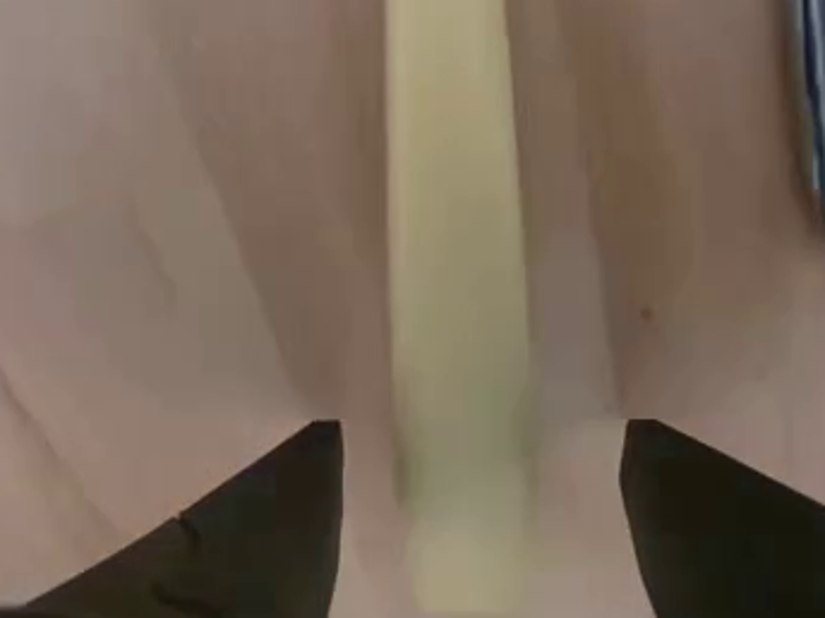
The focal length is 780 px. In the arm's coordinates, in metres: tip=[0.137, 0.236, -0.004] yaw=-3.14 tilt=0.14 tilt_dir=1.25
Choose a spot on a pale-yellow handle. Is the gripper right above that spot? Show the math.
Pale-yellow handle: at (454, 166)
Spot straight below the gripper: (498, 448)
Offset right in the image ≈ -0.007 m
Offset up in the image ≈ 0.041 m
Image right, in the arm's axes = (cos(yaw), sin(yaw)) = (cos(-3.14), sin(-3.14)) = (-1.000, -0.002)
Image up, in the arm's axes = (-sin(yaw), cos(yaw)) = (0.002, -1.000)
Move = offset right * image right + offset up * image up = -0.007 * (-1.000, -0.002) + 0.041 * (0.002, -1.000) = (0.007, -0.041) m
Goal = tip + move = (0.137, 0.236) + (0.007, -0.041) = (0.144, 0.195) m
Length of the move = sqrt(0.007^2 + (-0.041)^2) = 0.042 m
Lined up (within 0.02 m)? 0.042 >= 0.02, so no
